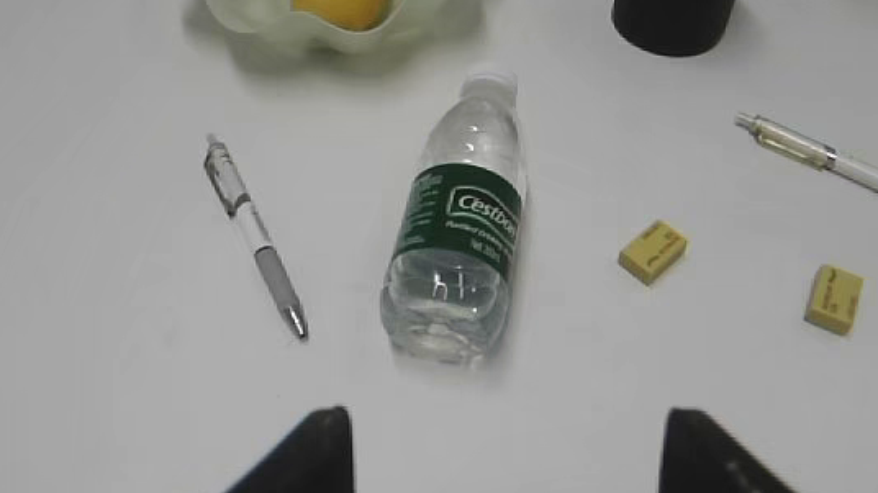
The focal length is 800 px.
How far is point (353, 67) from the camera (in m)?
0.510
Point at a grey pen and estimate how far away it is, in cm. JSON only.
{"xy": [218, 164], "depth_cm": 45.1}
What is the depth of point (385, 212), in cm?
44.0
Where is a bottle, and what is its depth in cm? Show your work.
Pixel: (448, 279)
Endpoints: (409, 199), (518, 226)
Apparent size = √((518 - 409)² + (226 - 199)²) = 112 px
True size ≈ 5.3 cm
Depth = focal length × true size / apparent size = 800 × 5.3 / 112 = 37.9 cm
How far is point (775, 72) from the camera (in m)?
0.525
